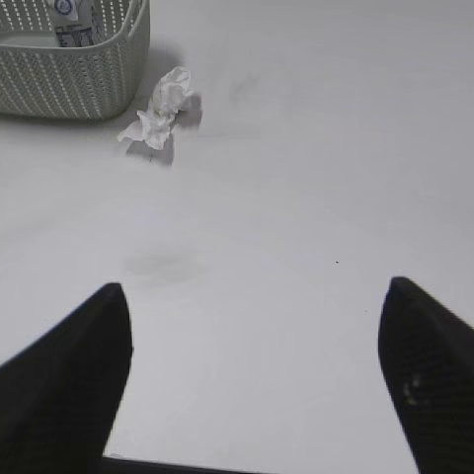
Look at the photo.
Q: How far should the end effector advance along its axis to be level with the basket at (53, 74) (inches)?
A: 12.7 inches more.
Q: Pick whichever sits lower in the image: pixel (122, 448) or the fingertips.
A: In the image, pixel (122, 448) appears lower than the fingertips.
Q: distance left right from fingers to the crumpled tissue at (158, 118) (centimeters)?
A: It comes to 8.6 centimeters to the left.
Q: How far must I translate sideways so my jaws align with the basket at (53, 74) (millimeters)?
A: Estimate: 163 millimeters to the left.
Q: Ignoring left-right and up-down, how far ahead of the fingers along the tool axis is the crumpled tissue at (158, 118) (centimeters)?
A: It's 35.3 centimeters.
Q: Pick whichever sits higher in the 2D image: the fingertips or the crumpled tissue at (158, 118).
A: The crumpled tissue at (158, 118) is higher in the 2D image.
